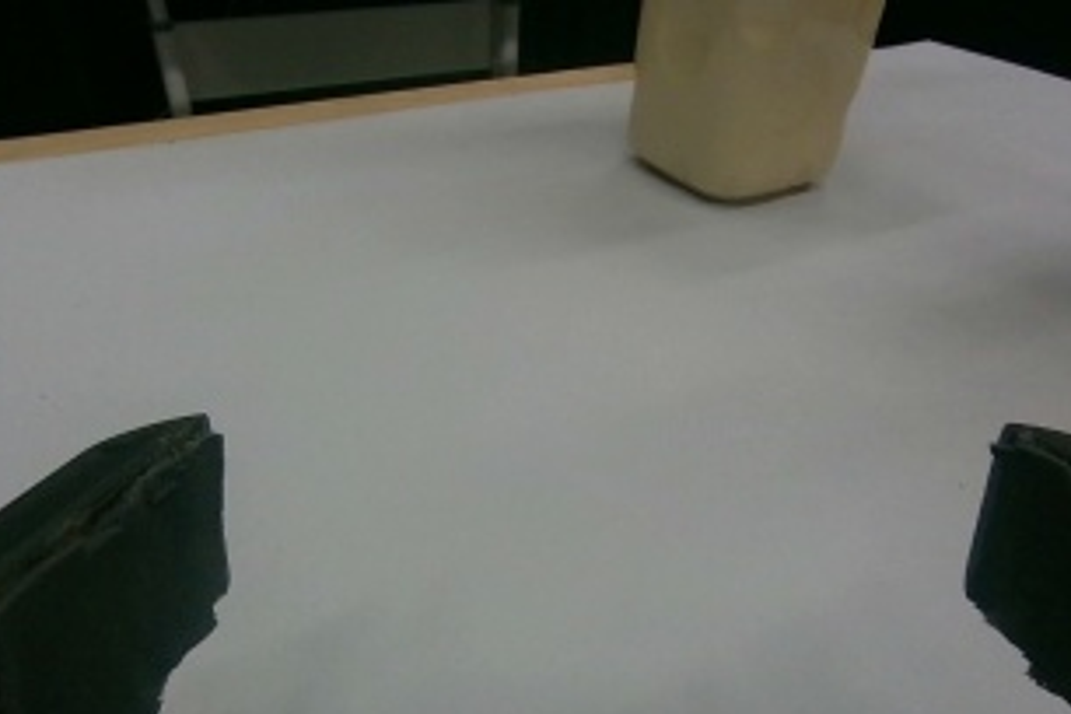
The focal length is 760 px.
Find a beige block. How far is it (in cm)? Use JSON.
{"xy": [750, 61], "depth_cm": 30.6}
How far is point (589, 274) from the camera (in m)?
0.293
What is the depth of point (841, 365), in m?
0.254
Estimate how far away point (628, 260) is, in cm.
30.5
